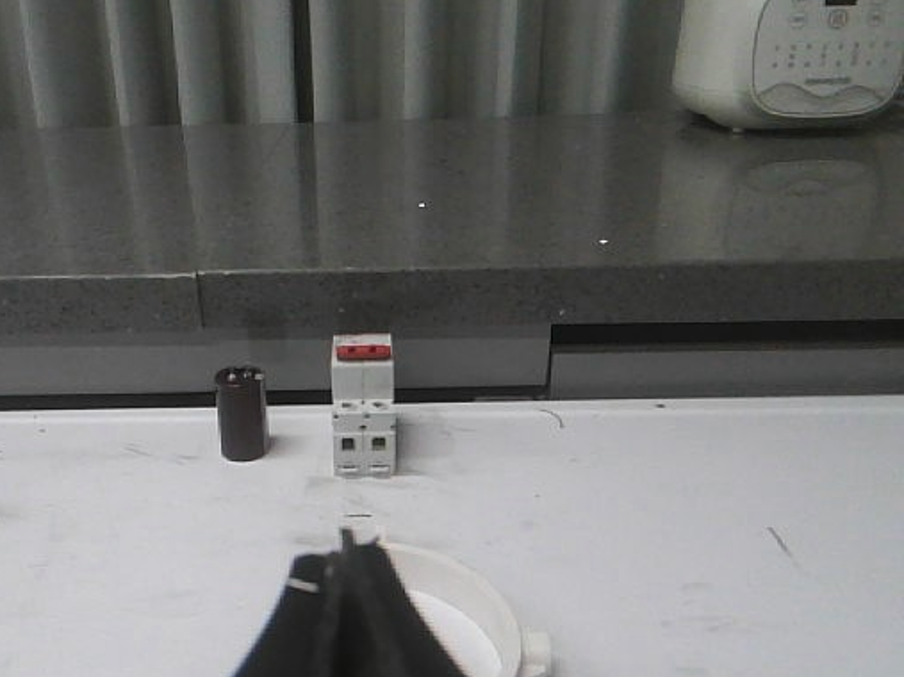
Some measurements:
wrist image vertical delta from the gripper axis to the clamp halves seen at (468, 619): 17.1 cm down.
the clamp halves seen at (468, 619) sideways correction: 5.8 cm to the right.
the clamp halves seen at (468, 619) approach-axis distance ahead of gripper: 23.6 cm.
